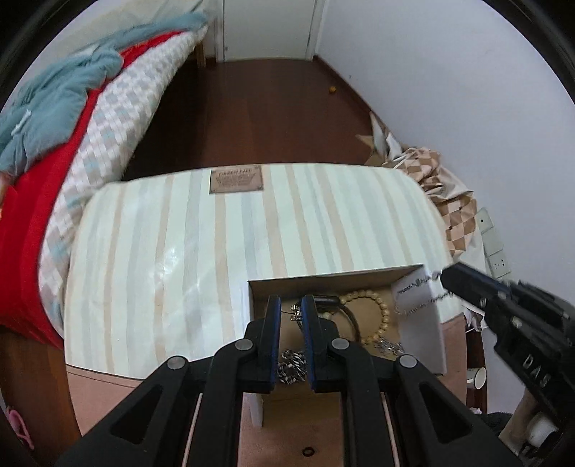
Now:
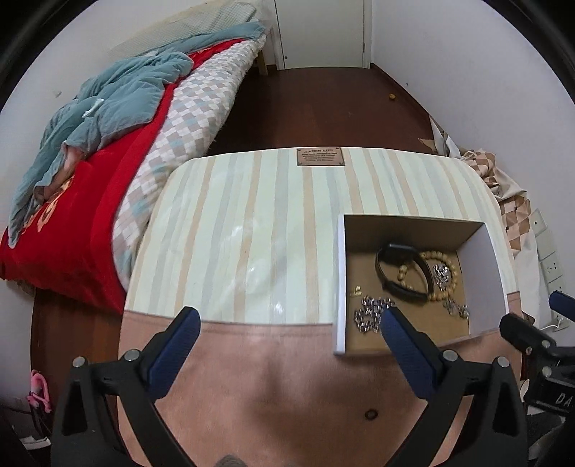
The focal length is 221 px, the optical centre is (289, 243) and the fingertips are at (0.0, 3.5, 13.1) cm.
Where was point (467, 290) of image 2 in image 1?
[401, 326]
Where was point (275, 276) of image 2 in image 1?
[191, 332]
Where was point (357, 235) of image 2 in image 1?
[269, 290]
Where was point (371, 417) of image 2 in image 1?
[308, 454]
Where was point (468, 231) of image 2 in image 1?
[402, 273]
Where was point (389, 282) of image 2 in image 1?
[309, 337]
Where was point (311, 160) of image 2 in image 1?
[225, 185]
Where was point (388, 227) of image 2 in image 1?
[303, 282]
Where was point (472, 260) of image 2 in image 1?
[407, 297]
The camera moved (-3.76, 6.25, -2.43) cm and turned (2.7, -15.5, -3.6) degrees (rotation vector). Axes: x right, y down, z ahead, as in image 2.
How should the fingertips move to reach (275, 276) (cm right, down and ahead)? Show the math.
Same point in image 1: (191, 332)
Lens distortion: too large to triangulate
Depth ≈ 24.9 cm
Right of the camera = (x - centre x) × depth / focal length = (275 - 289) × 24.9 / 221 = -1.6 cm
Down from the camera = (y - centre y) × depth / focal length = (276 - 243) × 24.9 / 221 = 3.7 cm
Offset = (right, down, depth) - fingertips = (-1.6, 3.7, 24.9) - (0.0, 3.5, 13.1) = (-1.6, 0.2, 11.8) cm
Between the fingers? no
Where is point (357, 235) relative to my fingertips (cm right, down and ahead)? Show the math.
Same point in image 1: (269, 290)
Lens distortion: small
Corrected for the turn = (269, 290) rotated by (-2.7, 15.5, 3.6) degrees = (326, 302)
Parallax in y = 302 - 235 = 67 px
Pixels from centre = 302 - 243 = 59 px
Depth = (focal length × move down - pixels from centre × move ahead) / parallax = (221 × 6.25 - 59 × (-2.43)) / 67 = (1381.25 - (-143.37)) / 67 = 1524.62 / 67 = 22.8 cm
Right of the camera ≈ 7.2 cm
Down from the camera ≈ -0.9 cm
Offset = (right, down, depth) - fingertips = (7.2, -0.9, 22.8) - (0.0, 3.5, 13.1) = (7.2, -4.4, 9.7) cm
Between the fingers? no
